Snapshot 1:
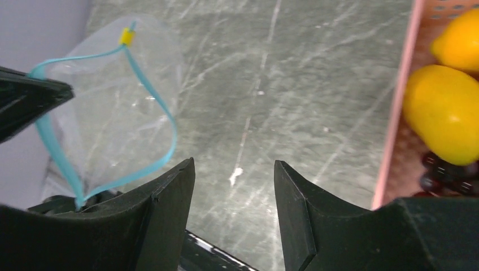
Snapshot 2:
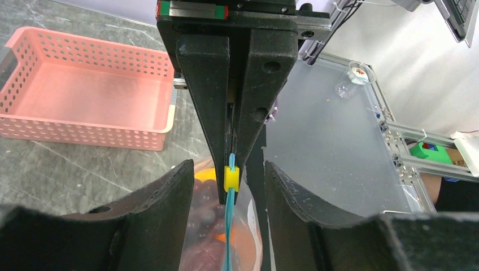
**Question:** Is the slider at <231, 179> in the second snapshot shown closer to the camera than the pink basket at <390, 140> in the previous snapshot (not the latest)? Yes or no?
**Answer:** Yes.

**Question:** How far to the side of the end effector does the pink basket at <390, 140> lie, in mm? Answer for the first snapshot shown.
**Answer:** 138 right

